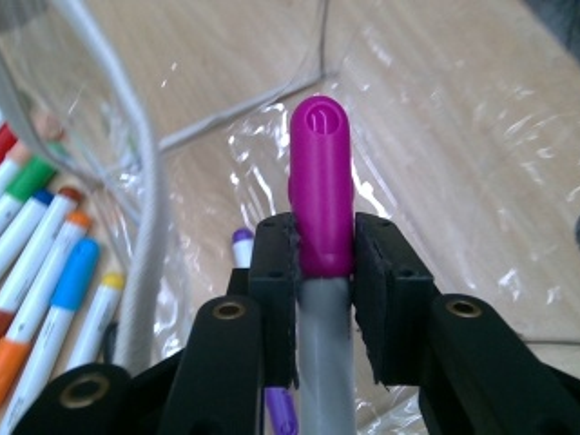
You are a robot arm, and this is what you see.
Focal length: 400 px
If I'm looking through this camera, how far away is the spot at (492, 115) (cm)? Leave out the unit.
31.4
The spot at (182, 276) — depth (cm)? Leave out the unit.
27.1
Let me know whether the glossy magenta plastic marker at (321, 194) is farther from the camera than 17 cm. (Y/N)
N
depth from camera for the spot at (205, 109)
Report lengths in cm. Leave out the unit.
30.5
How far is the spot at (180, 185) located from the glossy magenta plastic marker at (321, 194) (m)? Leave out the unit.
0.211
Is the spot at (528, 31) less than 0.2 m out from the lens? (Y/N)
N
